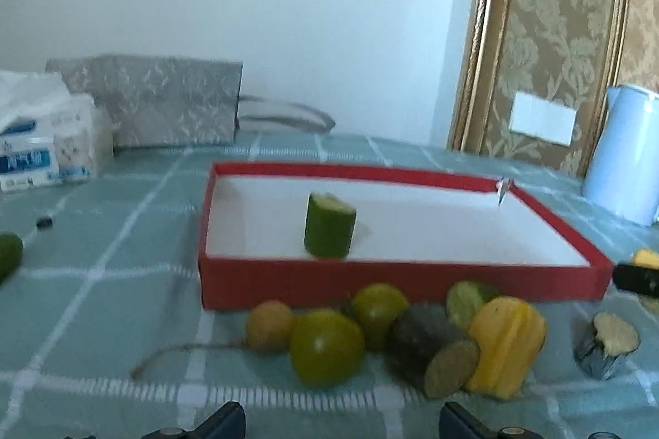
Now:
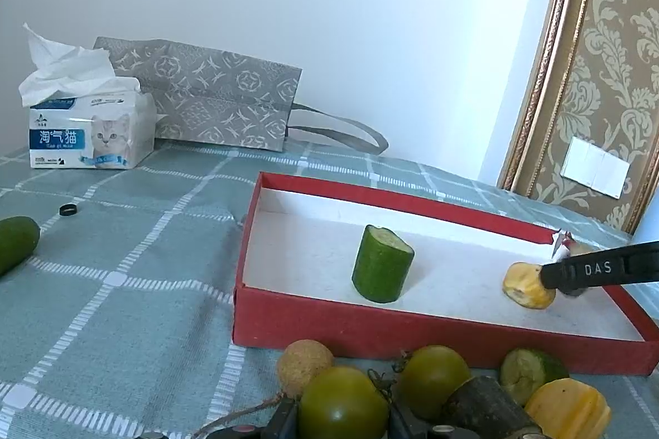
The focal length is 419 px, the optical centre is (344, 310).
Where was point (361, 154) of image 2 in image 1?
[310, 135]
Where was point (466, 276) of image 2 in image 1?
[412, 230]
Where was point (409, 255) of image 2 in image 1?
[351, 215]
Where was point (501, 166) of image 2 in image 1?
[449, 128]
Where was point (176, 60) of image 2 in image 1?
[124, 72]
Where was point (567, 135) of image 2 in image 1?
[510, 91]
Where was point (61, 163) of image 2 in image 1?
[30, 182]
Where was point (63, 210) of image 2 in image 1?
[39, 224]
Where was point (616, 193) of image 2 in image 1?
[566, 141]
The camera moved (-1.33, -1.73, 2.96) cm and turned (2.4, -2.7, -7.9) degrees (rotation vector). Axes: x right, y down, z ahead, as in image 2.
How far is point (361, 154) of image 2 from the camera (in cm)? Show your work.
Match in image 1: (310, 135)
Lens distortion: too large to triangulate
Depth by eye ≈ 61.7 cm
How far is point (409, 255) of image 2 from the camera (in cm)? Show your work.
Match in image 1: (351, 215)
Lens distortion: small
Corrected for the turn = (351, 215) rotated by (-2.4, 2.7, 7.9) degrees = (382, 236)
Shift in x = 382 − 409 = -27 px
Pixels from centre = 382 − 344 = 38 px
Depth = (focal length × move right − pixels from centre × move ahead) ÷ shift = (419 × (-1.33) − 38 × 2.96) ÷ (-27) = (-557.27 − 112.48) ÷ (-27) = -669.75 ÷ (-27) = 24.8 cm
